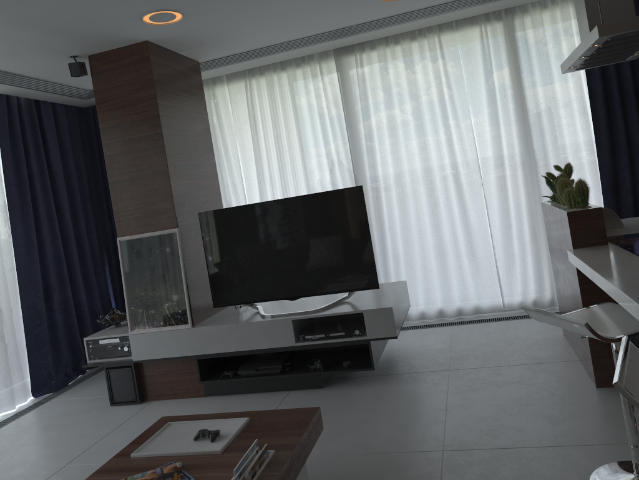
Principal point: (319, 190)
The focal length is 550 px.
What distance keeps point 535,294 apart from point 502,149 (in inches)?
50.3

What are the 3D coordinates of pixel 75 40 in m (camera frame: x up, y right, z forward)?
(1.00, -1.63, 3.68)

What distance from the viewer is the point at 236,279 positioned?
3.96 meters

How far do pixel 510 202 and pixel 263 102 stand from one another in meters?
2.45

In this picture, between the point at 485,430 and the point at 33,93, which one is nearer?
the point at 485,430

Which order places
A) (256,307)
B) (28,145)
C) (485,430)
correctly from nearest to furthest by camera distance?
(485,430) < (256,307) < (28,145)

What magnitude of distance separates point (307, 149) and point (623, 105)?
267 cm

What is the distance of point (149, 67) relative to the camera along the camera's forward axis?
3907 mm

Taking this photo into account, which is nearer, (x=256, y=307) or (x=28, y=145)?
(x=256, y=307)

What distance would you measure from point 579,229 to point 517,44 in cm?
224

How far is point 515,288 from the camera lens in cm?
473

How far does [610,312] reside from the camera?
7.01 feet

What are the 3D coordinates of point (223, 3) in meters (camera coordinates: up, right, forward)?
(1.17, -0.60, 3.45)

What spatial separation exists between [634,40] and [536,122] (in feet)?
5.76

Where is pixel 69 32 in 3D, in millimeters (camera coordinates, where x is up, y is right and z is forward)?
(1007, -1590, 3506)

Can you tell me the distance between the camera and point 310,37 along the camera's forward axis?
14.7 ft

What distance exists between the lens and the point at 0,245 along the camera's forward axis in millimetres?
4454

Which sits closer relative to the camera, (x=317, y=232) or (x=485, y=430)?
(x=485, y=430)

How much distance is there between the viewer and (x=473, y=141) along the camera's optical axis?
4776mm

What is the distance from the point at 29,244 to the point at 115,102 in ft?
5.44

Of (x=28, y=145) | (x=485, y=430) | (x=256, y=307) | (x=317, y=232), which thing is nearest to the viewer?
(x=485, y=430)

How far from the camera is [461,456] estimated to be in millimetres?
2498

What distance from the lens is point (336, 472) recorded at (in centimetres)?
254
